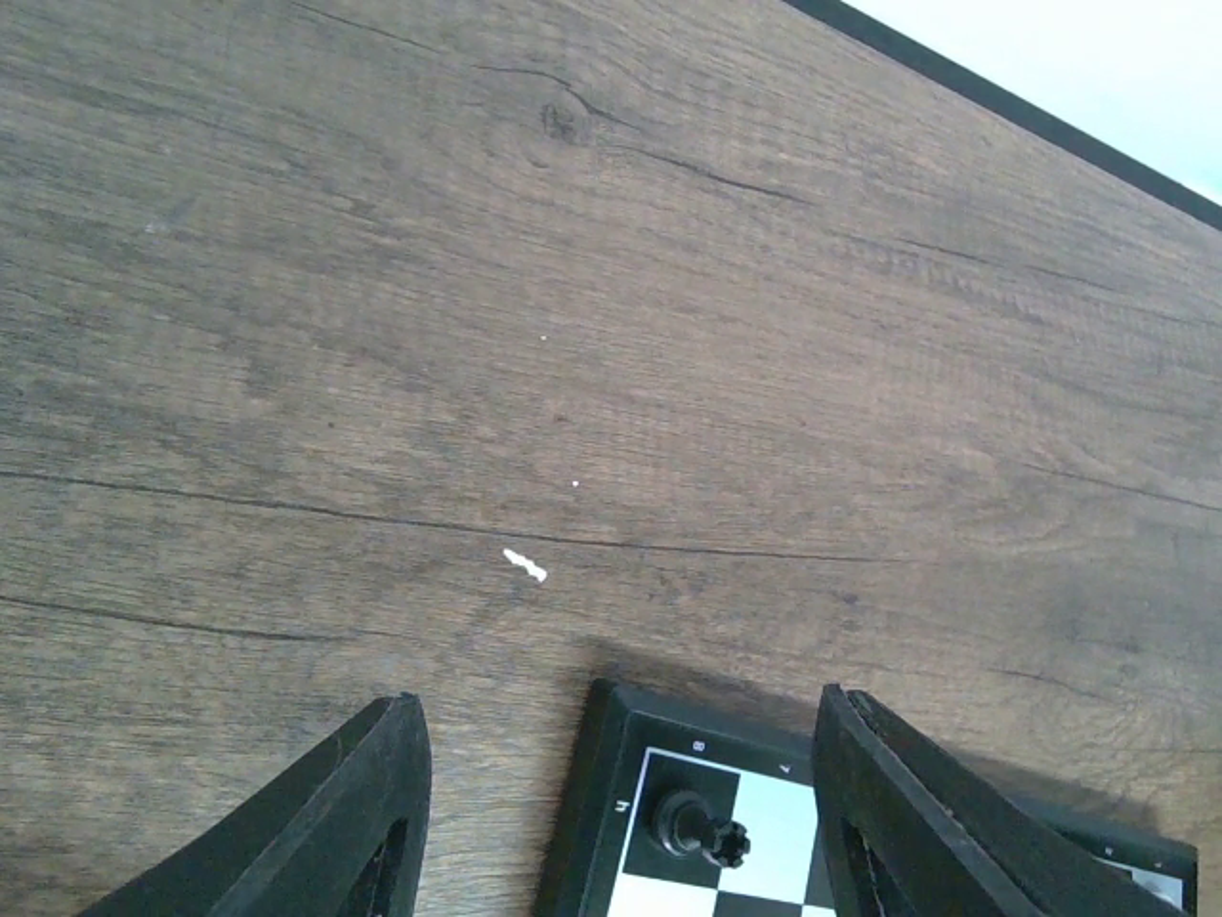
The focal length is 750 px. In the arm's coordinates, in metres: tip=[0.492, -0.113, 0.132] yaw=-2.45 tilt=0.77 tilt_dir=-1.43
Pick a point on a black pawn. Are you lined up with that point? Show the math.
Black pawn: at (690, 830)
Going straight down, the gripper lands at: (422, 675)
Offset right in the picture ≈ 0.066 m
Offset up in the picture ≈ -0.041 m
Picture right, in the arm's axes = (cos(yaw), sin(yaw)) = (cos(-2.45), sin(-2.45)) = (-0.770, -0.638)
Picture up, in the arm's axes = (-sin(yaw), cos(yaw)) = (0.638, -0.770)
Move = offset right × picture right + offset up × picture up = 0.066 × (-0.770, -0.638) + (-0.041) × (0.638, -0.770) = (-0.077, -0.011) m
Goal = tip + move = (0.492, -0.113) + (-0.077, -0.011) = (0.415, -0.124) m
Distance to move = √((-0.077)² + (-0.011)²) = 0.078 m
Lined up (within 0.02 m)? 0.078 ≥ 0.02, so no
